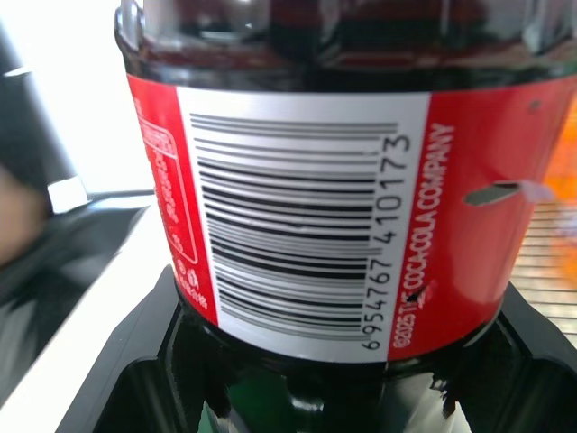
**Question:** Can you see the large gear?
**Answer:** No.

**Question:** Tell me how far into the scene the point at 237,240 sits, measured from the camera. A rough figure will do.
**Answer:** 5 centimetres.

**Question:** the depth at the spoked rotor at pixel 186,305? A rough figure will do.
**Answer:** Can't see any spoked rotor.

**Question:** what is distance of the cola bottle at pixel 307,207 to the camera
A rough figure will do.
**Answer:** 5 centimetres.

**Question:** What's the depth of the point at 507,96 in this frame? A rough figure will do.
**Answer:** 4 centimetres.

